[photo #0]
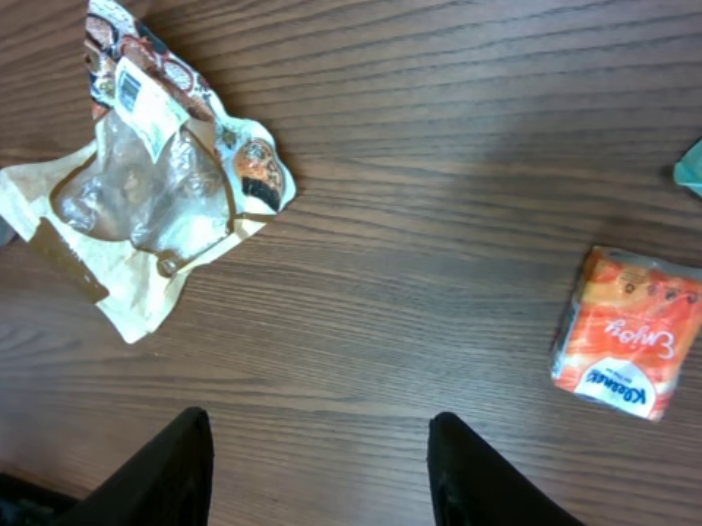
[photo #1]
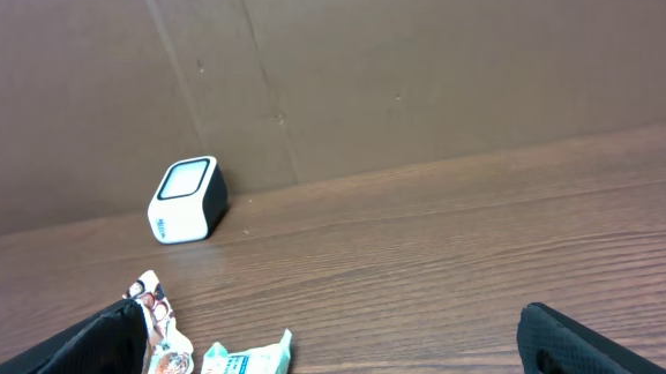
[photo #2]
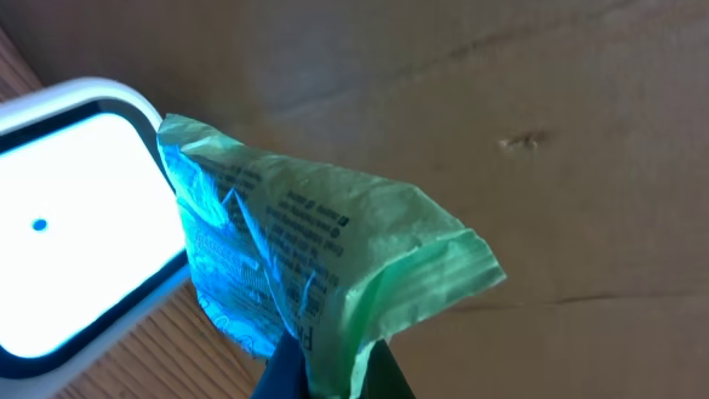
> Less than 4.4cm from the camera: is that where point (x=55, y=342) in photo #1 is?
No
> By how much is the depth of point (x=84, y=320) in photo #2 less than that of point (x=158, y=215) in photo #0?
16.0cm
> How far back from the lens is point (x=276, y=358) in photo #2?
7.5cm
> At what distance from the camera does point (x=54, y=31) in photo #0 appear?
30.8cm
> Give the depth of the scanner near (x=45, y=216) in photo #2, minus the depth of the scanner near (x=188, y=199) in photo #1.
-41.5cm
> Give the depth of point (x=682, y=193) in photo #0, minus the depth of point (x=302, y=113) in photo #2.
3.1cm
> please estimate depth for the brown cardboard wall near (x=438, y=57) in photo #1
54.0cm
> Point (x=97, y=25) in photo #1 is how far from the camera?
57.7cm
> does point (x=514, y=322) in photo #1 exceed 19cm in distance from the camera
Yes
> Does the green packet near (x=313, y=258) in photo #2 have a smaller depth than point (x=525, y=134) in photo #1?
Yes
